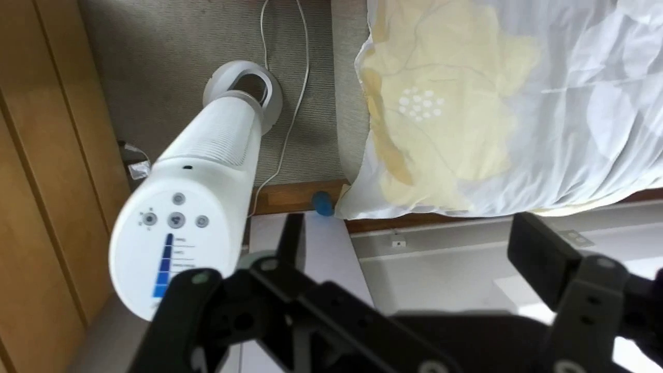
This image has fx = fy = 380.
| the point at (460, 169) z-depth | 28 inches |
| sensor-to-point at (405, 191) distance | 30 inches |
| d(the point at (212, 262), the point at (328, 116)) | 41 inches |
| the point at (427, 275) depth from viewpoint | 51 inches |
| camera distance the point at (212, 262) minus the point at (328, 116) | -38 inches |
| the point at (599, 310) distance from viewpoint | 3 inches |
